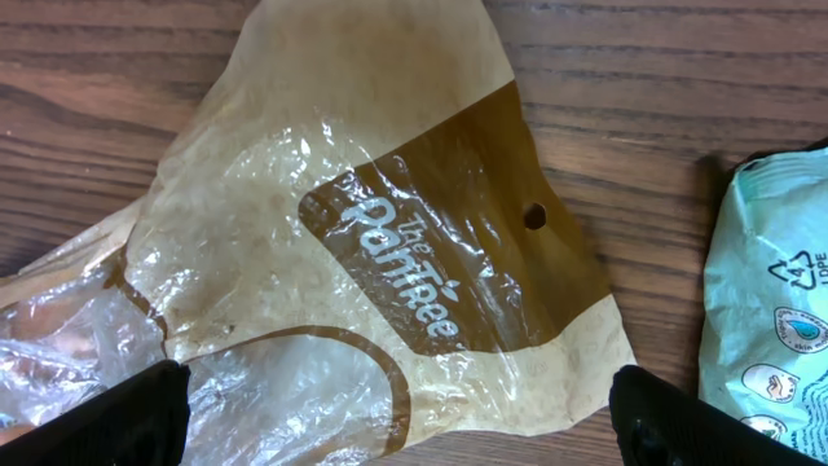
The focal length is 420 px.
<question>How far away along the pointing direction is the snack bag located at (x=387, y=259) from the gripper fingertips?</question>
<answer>0.022 meters</answer>
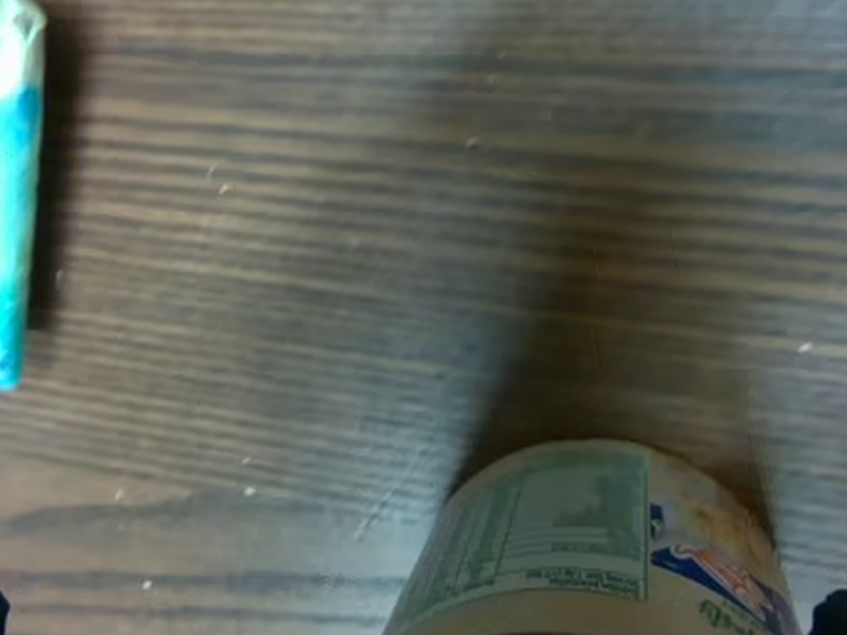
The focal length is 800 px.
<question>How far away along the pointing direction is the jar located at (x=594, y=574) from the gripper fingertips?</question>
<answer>0.010 meters</answer>
